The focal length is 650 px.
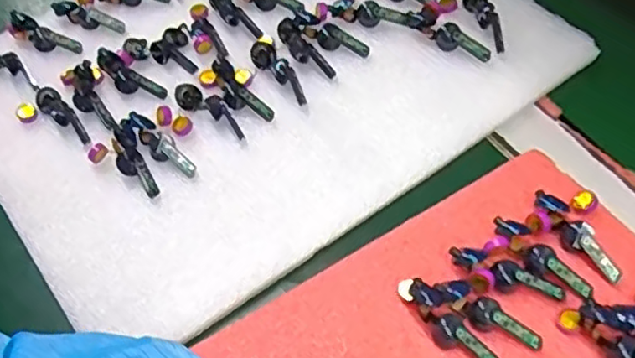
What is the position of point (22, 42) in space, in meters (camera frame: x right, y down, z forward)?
(-0.201, -0.093, 0.431)

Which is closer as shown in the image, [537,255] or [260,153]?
[537,255]

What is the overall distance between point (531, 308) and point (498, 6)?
0.201m

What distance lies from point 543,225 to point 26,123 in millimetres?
307

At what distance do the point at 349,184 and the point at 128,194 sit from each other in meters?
0.125

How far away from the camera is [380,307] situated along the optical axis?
320 mm

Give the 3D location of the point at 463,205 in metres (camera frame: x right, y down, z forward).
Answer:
(0.077, 0.015, 0.355)

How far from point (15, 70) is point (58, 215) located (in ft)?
0.401

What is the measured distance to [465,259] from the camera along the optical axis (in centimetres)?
32.4

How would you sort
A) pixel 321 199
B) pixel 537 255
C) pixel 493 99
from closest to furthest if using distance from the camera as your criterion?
pixel 537 255 → pixel 321 199 → pixel 493 99

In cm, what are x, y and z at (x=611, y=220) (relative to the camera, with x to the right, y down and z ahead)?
(14.7, 2.1, 34.3)

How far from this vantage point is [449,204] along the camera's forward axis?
14.02 inches

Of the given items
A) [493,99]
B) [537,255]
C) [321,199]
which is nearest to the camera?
[537,255]

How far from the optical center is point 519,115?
394 millimetres

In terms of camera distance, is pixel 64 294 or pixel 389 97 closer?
pixel 64 294

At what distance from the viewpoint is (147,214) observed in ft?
1.164

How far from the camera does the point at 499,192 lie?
35.5cm

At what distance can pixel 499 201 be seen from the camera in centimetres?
35.2

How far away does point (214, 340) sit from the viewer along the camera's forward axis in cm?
31.4

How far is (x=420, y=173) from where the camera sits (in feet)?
1.214

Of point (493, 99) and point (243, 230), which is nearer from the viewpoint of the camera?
point (243, 230)

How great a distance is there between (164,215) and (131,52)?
0.125 meters

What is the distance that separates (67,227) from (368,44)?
0.215 m
